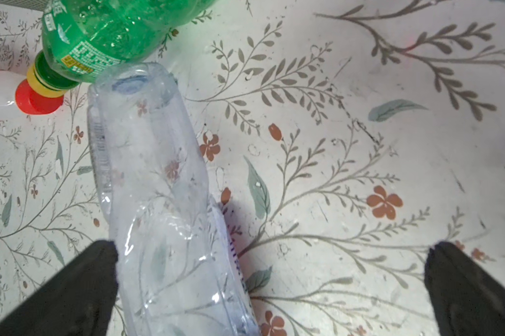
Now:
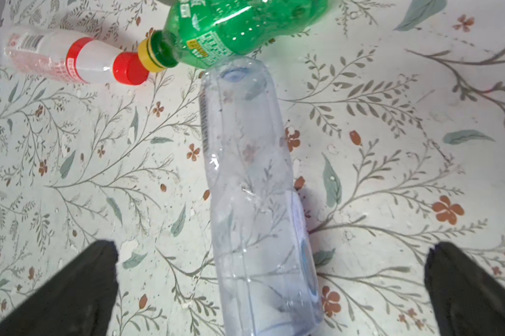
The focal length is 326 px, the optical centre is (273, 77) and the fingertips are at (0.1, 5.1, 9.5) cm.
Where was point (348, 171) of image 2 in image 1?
[273, 173]
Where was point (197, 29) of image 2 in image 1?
[67, 43]
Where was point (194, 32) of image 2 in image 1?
[65, 47]
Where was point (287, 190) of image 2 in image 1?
[213, 206]
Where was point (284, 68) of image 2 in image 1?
[192, 62]
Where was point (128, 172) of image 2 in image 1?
[62, 210]
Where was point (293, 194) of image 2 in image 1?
[217, 211]
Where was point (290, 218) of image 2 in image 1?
[220, 238]
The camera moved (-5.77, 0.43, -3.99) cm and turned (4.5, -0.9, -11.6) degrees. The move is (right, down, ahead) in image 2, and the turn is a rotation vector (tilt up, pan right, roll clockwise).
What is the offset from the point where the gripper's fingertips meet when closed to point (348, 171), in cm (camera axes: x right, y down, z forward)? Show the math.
Same point in image 1: (273, 173)
Lens distortion: small
With the camera's turn undone = (273, 173) rotated by (-4.5, 0.9, 11.6) degrees = (256, 200)
Parallax in x = 256 - 348 = -92 px
Pixels from centre = 256 - 273 = -17 px
Depth = (focal length * move right - pixels from centre * move ahead) / parallax = (326 * (-5.77) - (-17) * (-3.99)) / (-92) = (-1881.02 - 67.83) / (-92) = -1948.85 / (-92) = 21.2 cm
Right of the camera: about 4.9 cm
Down from the camera: about 5.7 cm
Offset = (right, down, depth) - fingertips = (4.9, 5.7, 21.2) - (0.1, 5.1, 9.5) = (4.8, 0.6, 11.7) cm
Between the fingers? no
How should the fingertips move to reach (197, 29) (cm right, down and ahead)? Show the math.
Same point in image 1: (67, 43)
Lens distortion: small
With the camera's turn undone = (67, 43) rotated by (-4.5, 0.9, 11.6) degrees = (84, 29)
Parallax in x = 84 - 197 = -113 px
Pixels from centre = 84 - 273 = -189 px
Depth = (focal length * move right - pixels from centre * move ahead) / parallax = (326 * (-5.77) - (-189) * (-3.99)) / (-113) = (-1881.02 - 754.11) / (-113) = -2635.13 / (-113) = 23.3 cm
Right of the camera: about -5.4 cm
Down from the camera: about -3.2 cm
Offset = (right, down, depth) - fingertips = (-5.4, -3.2, 23.3) - (0.1, 5.1, 9.5) = (-5.5, -8.3, 13.8) cm
Between the fingers? no
